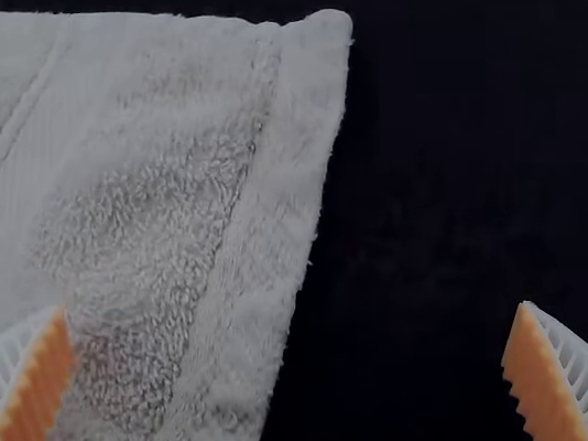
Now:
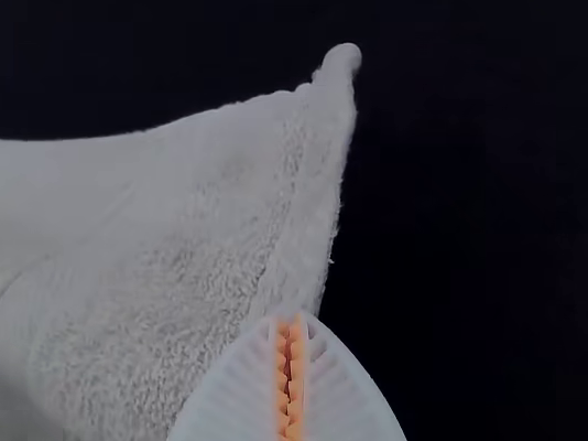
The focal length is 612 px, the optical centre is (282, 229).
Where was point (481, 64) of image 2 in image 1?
[380, 133]
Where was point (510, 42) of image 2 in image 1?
[426, 99]
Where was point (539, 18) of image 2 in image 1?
[471, 63]
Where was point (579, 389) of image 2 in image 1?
out of view
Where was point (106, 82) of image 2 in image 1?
out of view
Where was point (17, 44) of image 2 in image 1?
out of view
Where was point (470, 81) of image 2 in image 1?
[361, 160]
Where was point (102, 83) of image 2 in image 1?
out of view
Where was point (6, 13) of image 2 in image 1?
out of view
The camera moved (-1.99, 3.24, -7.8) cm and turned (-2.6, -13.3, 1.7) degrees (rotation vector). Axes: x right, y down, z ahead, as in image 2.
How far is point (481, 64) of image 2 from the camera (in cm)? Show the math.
Match in image 1: (380, 133)
Lens distortion: too large to triangulate
Estimated depth: about 22.0 cm
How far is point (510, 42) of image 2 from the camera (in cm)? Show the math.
Match in image 1: (426, 99)
Lens distortion: too large to triangulate
Estimated depth: about 22.1 cm
